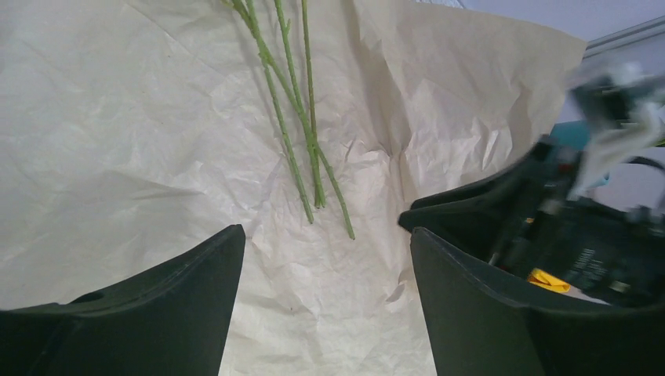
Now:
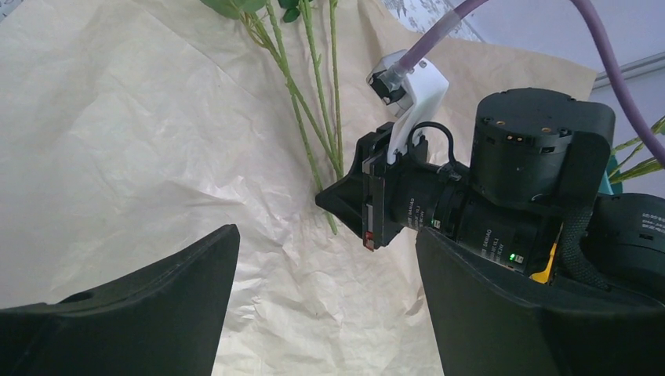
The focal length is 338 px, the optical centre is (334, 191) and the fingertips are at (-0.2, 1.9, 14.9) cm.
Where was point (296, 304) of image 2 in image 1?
[268, 301]
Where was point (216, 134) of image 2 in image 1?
[168, 113]
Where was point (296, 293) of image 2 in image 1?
[269, 288]
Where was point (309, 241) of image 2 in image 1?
[282, 231]
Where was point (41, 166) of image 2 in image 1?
out of view
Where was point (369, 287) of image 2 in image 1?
[348, 275]
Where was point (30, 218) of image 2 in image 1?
out of view
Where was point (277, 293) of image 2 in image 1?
[246, 291]
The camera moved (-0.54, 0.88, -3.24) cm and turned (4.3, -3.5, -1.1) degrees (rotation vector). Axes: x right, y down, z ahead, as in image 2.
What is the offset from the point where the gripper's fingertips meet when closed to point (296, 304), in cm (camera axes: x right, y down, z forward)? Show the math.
Match in image 1: (268, 301)
Lens distortion: small
Corrected for the turn = (268, 301) rotated by (-4.3, 3.5, 1.1) degrees = (285, 327)
Parallax in y = 327 - 304 = 23 px
Pixels from centre = 327 - 191 = 136 px
Depth = (focal length · move down - pixels from centre · move ahead) / parallax = (338 · 0.88 - 136 · (-3.24)) / 23 = (297.44 - (-440.64)) / 23 = 738.08 / 23 = 32.1 cm
Right of the camera = (x - centre x) · depth / focal length = (296 - 334) · 32.1 / 338 = -3.6 cm
Down from the camera = (y - centre y) · depth / focal length = (304 - 191) · 32.1 / 338 = 10.7 cm
From the fingertips = (right, down, depth) - fingertips = (-3.6, 10.7, 32.1) - (-0.2, 1.9, 14.9) = (-3.4, 8.8, 17.2) cm
If I closed now, would that point be between the fingertips? no
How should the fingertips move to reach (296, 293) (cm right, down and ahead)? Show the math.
Match in image 1: (269, 288)
Lens distortion: small
Corrected for the turn = (269, 288) rotated by (-4.3, 3.5, 1.1) degrees = (287, 314)
Parallax in y = 314 - 293 = 21 px
Pixels from centre = 314 - 191 = 123 px
Depth = (focal length · move down - pixels from centre · move ahead) / parallax = (338 · 0.88 - 123 · (-3.24)) / 21 = (297.44 - (-398.52)) / 21 = 695.96 / 21 = 33.1 cm
Right of the camera = (x - centre x) · depth / focal length = (296 - 334) · 33.1 / 338 = -3.7 cm
Down from the camera = (y - centre y) · depth / focal length = (293 - 191) · 33.1 / 338 = 10.0 cm
From the fingertips = (right, down, depth) - fingertips = (-3.7, 10.0, 33.1) - (-0.2, 1.9, 14.9) = (-3.5, 8.1, 18.2) cm
If I closed now, would that point be between the fingertips? no
